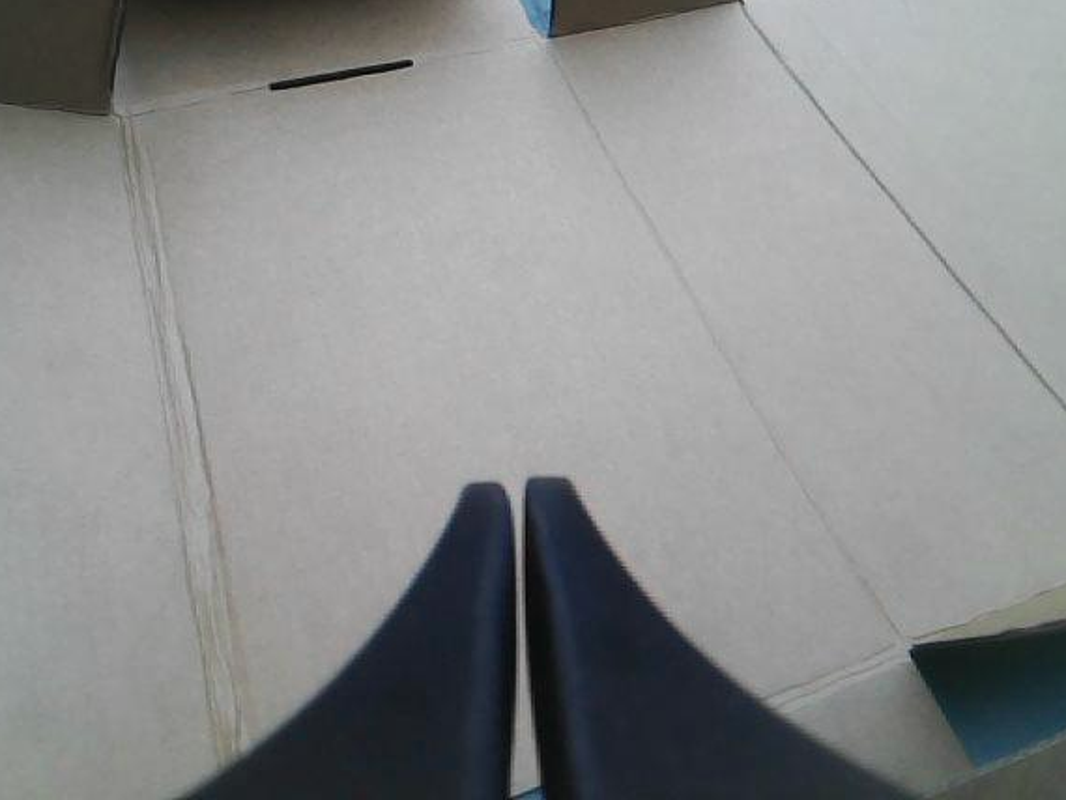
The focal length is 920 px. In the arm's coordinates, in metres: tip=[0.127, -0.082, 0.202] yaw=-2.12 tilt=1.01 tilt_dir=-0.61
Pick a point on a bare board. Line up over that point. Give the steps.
Bare board: pixel (406, 279)
Where the gripper would land: (467, 770)
Gap right in the picture ≈ -0.022 m
Gap up in the picture ≈ 0.159 m
Picture right, in the arm's axes = (cos(yaw), sin(yaw)) = (cos(-2.12), sin(-2.12)) = (-0.522, -0.853)
Picture up, in the arm's axes = (-sin(yaw), cos(yaw)) = (0.853, -0.522)
Move = gap right × picture right + gap up × picture up = -0.022 × (-0.522, -0.853) + 0.159 × (0.853, -0.522) = (0.147, -0.064) m
Target = tip + move = (0.127, -0.082) + (0.147, -0.064) = (0.274, -0.146) m
Length of the move = √(0.147² + (-0.064)²) = 0.160 m
Lined up before moving (within 0.02 m)? 0.160 ≥ 0.02, so no
